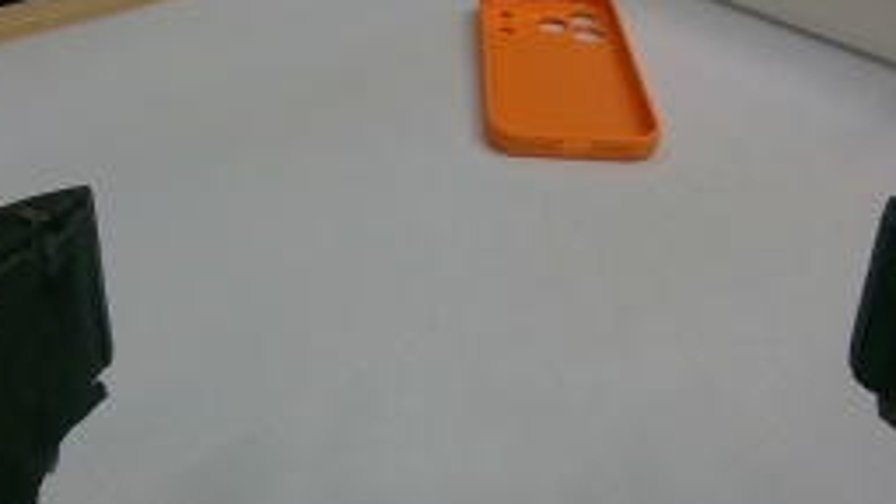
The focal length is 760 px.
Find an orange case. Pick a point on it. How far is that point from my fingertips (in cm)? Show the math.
Where the fingertips would meet: at (474, 243), depth ~ 11.4 cm
Orange case: at (572, 110), depth ~ 35.2 cm
Forward = object depth - fingertip depth = 35.2 - 11.4 = 23.8 cm
Right of the fingertips ~ 6.5 cm
Down from the fingertips ~ -4.6 cm
Distance = sqrt(forward**2 + right**2 + down**2) = sqrt(23.8**2 + 6.5**2 + (-4.6)**2) = 25.1 cm
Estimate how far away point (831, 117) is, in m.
0.354
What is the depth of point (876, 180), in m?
0.316
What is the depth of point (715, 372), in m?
0.233
